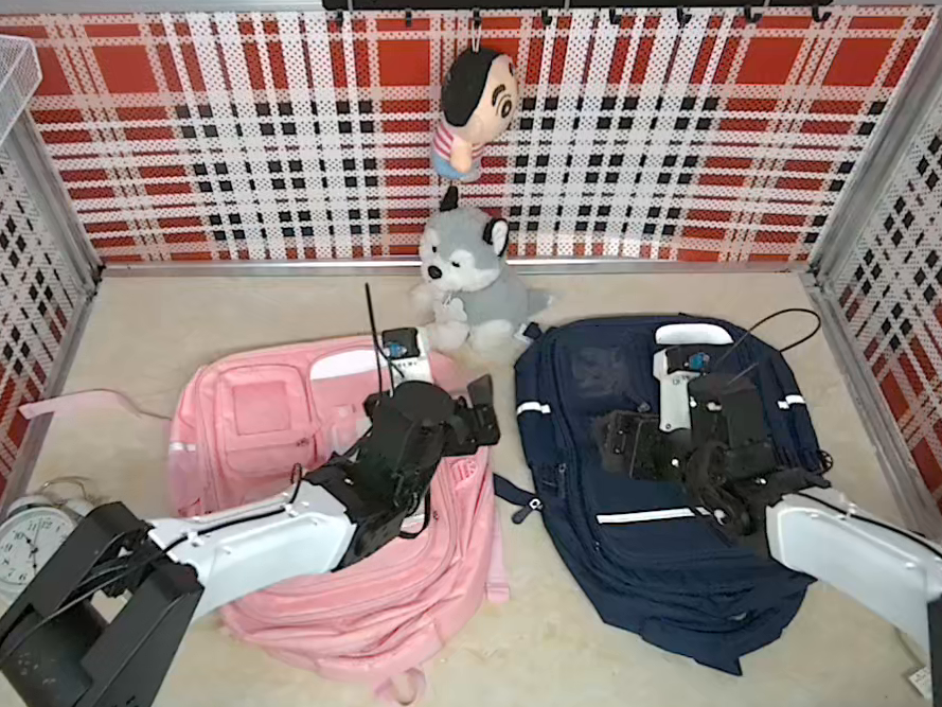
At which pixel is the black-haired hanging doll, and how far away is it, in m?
(481, 84), 0.920 m
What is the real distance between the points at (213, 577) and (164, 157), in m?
0.795
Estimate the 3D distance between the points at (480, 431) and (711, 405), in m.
0.231
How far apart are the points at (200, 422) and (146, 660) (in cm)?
53.1
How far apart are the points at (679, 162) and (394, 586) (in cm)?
73.9
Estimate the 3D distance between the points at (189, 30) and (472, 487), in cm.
66.5
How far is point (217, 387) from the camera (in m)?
0.999
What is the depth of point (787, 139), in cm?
110.6
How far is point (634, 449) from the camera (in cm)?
81.7
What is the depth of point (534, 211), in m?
1.236
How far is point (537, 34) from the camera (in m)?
0.985
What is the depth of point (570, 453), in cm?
97.4
